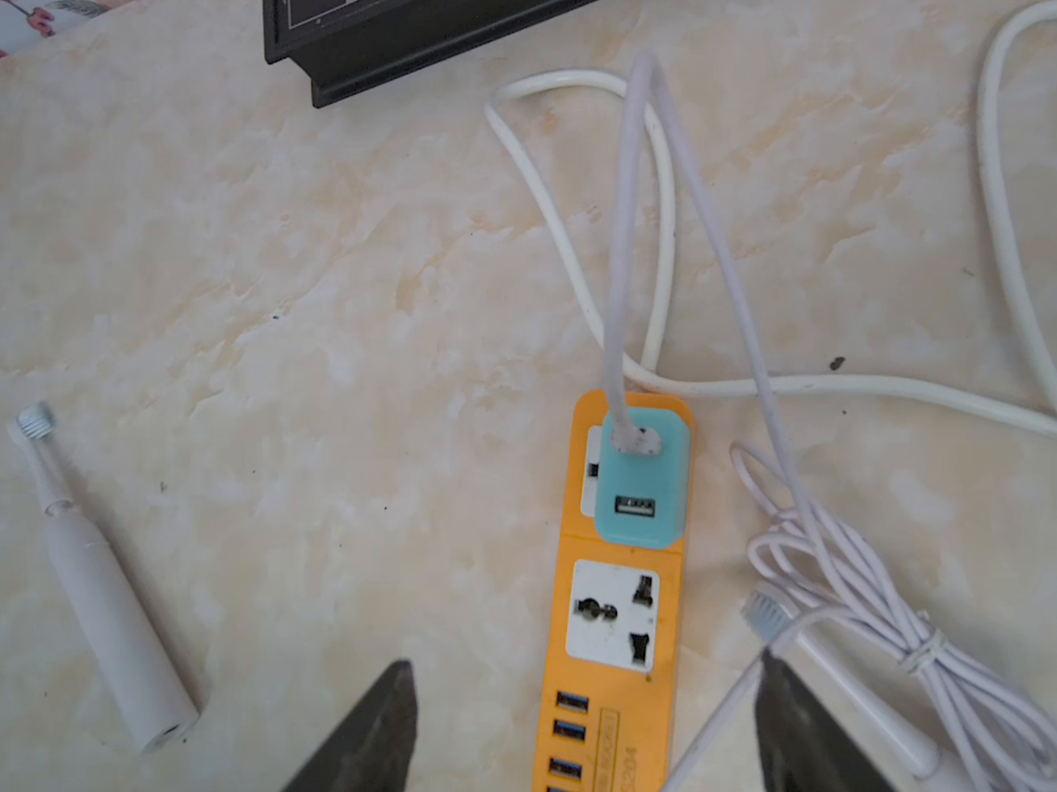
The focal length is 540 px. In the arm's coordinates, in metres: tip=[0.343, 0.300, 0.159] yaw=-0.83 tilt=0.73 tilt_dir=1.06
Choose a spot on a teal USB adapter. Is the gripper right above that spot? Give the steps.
Teal USB adapter: at (642, 480)
Going straight down, the gripper lands at: (670, 606)
Error right in the picture ≈ -0.002 m
Error up in the picture ≈ 0.041 m
Picture right, in the arm's axes = (cos(yaw), sin(yaw)) = (cos(-0.83), sin(-0.83)) = (0.675, -0.738)
Picture up, in the arm's axes = (-sin(yaw), cos(yaw)) = (0.738, 0.675)
Move = error right × picture right + error up × picture up = -0.002 × (0.675, -0.738) + 0.041 × (0.738, 0.675) = (0.029, 0.029) m
New position = tip + move = (0.343, 0.300) + (0.029, 0.029) = (0.372, 0.329) m
Length of the move = √(0.029² + 0.029²) = 0.041 m
Lined up (within 0.02 m)? 0.041 ≥ 0.02, so no
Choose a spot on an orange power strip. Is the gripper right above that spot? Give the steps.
Orange power strip: at (612, 638)
Going straight down, the gripper lands at: (670, 606)
Error right in the picture ≈ -0.022 m
Error up in the picture ≈ -0.011 m
Picture right, in the arm's axes = (cos(yaw), sin(yaw)) = (cos(-0.83), sin(-0.83)) = (0.675, -0.738)
Picture up, in the arm's axes = (-sin(yaw), cos(yaw)) = (0.738, 0.675)
Move = error right × picture right + error up × picture up = -0.022 × (0.675, -0.738) + (-0.011) × (0.738, 0.675) = (-0.023, 0.009) m
New position = tip + move = (0.343, 0.300) + (-0.023, 0.009) = (0.320, 0.309) m
Length of the move = √((-0.023)² + 0.009²) = 0.025 m
Lined up (within 0.02 m)? 0.025 ≥ 0.02, so no
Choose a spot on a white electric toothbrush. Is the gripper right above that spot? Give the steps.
White electric toothbrush: at (105, 604)
Going straight down, the gripper lands at: (670, 606)
Error right in the picture ≈ -0.288 m
Error up in the picture ≈ -0.013 m
Picture right, in the arm's axes = (cos(yaw), sin(yaw)) = (cos(-0.83), sin(-0.83)) = (0.675, -0.738)
Picture up, in the arm's axes = (-sin(yaw), cos(yaw)) = (0.738, 0.675)
Move = error right × picture right + error up × picture up = -0.288 × (0.675, -0.738) + (-0.013) × (0.738, 0.675) = (-0.204, 0.204) m
New position = tip + move = (0.343, 0.300) + (-0.204, 0.204) = (0.139, 0.504) m
Length of the move = √((-0.204)² + 0.204²) = 0.288 m
Lined up (within 0.02 m)? 0.288 ≥ 0.02, so no
